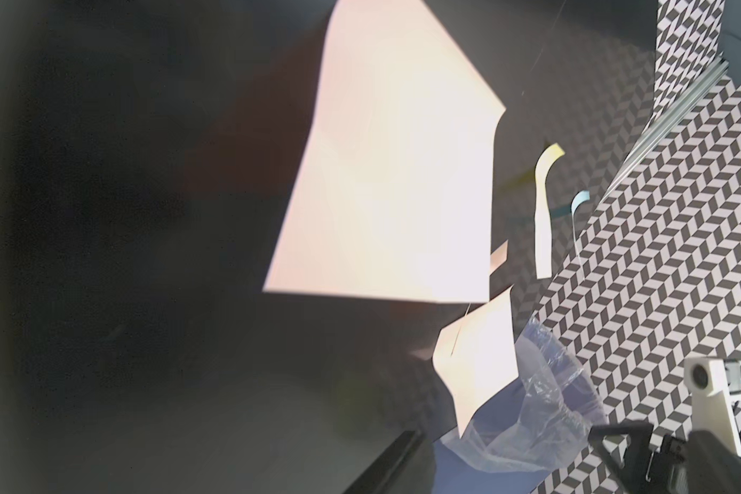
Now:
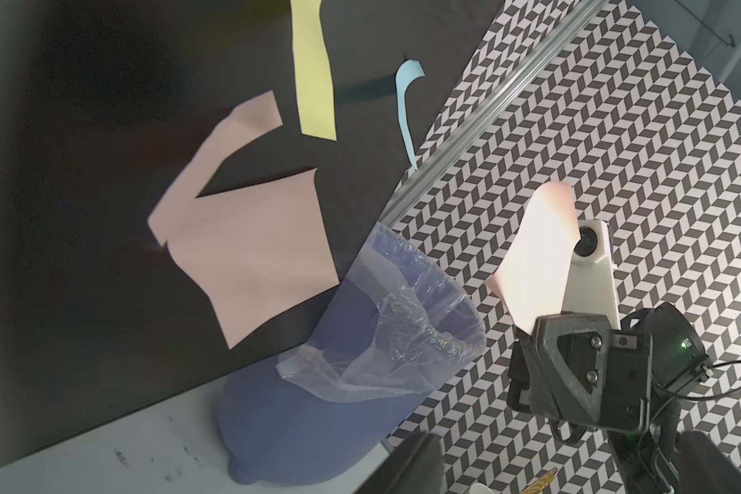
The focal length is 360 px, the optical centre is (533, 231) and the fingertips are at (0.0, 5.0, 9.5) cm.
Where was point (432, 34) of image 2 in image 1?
[597, 166]
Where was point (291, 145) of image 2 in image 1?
[502, 272]
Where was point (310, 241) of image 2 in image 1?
[505, 346]
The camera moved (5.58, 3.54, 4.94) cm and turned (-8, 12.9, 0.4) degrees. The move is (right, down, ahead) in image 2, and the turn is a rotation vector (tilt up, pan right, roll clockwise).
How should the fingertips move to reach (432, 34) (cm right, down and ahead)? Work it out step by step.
In image 1: (597, 166)
Lens distortion: small
Without the rotation = (597, 166) rotated by (8, -12.9, -0.4) degrees = (515, 113)
Parallax in x = 515 - 432 = 83 px
Pixels from centre = 515 - 533 = -18 px
Depth = (focal length * move right - pixels from centre * move ahead) / parallax = (360 * 5.58 - (-18) * 4.94) / 83 = (2008.8 - (-88.92)) / 83 = 2097.72 / 83 = 25.3 cm
Right of the camera: about -7.2 cm
Down from the camera: about -13.1 cm
Offset = (right, down, depth) - fingertips = (-7.2, -13.1, 25.3) - (0.0, 5.0, 9.5) = (-7.2, -18.1, 15.8) cm
Between the fingers? no
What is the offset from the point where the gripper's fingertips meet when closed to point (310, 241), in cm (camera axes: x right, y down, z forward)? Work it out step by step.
In image 1: (505, 346)
Lens distortion: small
Without the rotation = (505, 346) rotated by (8, -12.9, -0.4) degrees = (424, 297)
Parallax in x = 424 - 310 = 114 px
Pixels from centre = 424 - 533 = -109 px
Depth = (focal length * move right - pixels from centre * move ahead) / parallax = (360 * 5.58 - (-109) * 4.94) / 114 = (2008.8 - (-538.46)) / 114 = 2547.26 / 114 = 22.3 cm
Right of the camera = (x - centre x) * depth / focal length = (310 - 533) * 22.3 / 360 = -13.8 cm
Down from the camera = (y - centre y) * depth / focal length = (241 - 231) * 22.3 / 360 = 0.6 cm
Offset = (right, down, depth) - fingertips = (-13.8, 0.6, 22.3) - (0.0, 5.0, 9.5) = (-13.8, -4.4, 12.8) cm
Between the fingers? no
